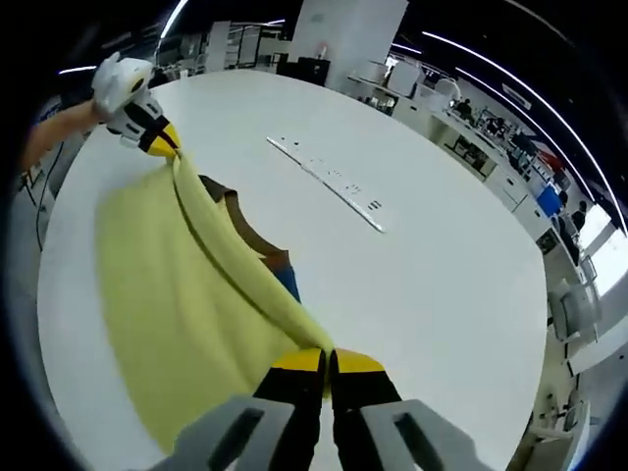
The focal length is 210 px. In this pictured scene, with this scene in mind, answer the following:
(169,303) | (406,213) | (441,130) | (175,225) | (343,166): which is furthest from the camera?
(441,130)

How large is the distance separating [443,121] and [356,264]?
83.03 inches

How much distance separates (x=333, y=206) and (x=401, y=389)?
0.234 meters

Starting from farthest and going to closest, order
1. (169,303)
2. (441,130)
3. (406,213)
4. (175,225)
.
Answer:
(441,130) > (406,213) > (175,225) > (169,303)

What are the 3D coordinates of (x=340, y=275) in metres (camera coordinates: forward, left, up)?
(0.215, -0.017, -0.024)

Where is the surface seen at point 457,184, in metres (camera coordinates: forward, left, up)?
(0.458, -0.362, 0.184)

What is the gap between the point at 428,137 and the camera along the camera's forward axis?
1.784 meters

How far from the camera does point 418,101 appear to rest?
4.920ft

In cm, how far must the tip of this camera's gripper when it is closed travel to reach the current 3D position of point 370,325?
7.2

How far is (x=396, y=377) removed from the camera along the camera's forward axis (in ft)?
0.534

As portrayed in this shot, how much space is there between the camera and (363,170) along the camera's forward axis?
1.161 ft

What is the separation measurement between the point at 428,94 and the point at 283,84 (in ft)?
5.054

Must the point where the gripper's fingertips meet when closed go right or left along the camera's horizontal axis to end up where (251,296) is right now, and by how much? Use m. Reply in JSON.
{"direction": "left", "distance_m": 0.068}

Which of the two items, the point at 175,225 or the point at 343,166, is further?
the point at 343,166

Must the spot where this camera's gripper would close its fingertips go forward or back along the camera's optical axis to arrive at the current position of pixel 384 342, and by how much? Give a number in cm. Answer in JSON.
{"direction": "forward", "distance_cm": 5.4}

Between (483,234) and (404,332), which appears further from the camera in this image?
(483,234)

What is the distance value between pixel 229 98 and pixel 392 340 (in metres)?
0.792

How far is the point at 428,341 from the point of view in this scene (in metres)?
0.190

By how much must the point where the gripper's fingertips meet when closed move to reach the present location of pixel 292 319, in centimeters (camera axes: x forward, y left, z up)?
(0.6, 3.3, 1.0)

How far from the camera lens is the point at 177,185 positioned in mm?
201

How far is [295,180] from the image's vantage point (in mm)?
291

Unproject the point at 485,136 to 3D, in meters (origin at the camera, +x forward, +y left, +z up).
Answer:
(2.979, -3.531, 2.543)

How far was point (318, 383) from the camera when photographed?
0.079m

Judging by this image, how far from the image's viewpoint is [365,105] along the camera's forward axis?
72.5 cm

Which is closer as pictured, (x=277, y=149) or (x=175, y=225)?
(x=175, y=225)

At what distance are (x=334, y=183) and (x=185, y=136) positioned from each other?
1.122 feet

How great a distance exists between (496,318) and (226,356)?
359 millimetres
